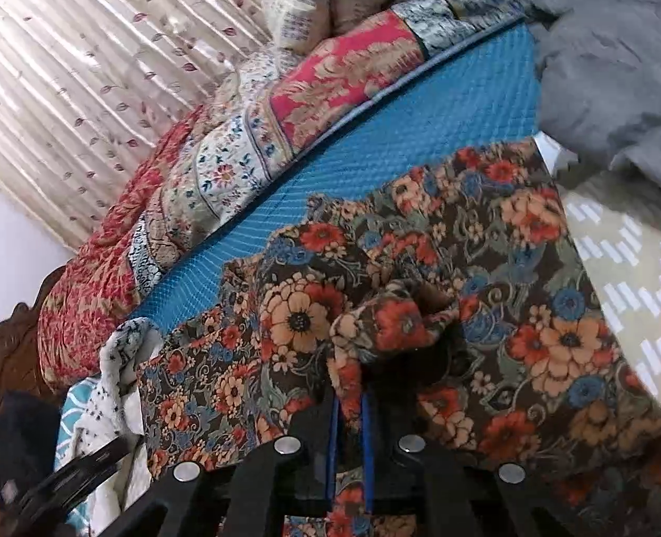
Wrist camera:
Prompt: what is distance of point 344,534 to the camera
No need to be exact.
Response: 0.11 m

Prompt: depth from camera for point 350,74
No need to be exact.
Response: 0.39 m

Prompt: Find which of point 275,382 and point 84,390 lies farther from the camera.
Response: point 84,390

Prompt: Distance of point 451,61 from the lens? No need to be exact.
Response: 0.33 m

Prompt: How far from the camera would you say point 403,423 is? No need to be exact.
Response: 0.08 m

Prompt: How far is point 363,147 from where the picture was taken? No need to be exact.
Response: 0.36 m

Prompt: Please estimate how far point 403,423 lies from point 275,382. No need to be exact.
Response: 0.05 m

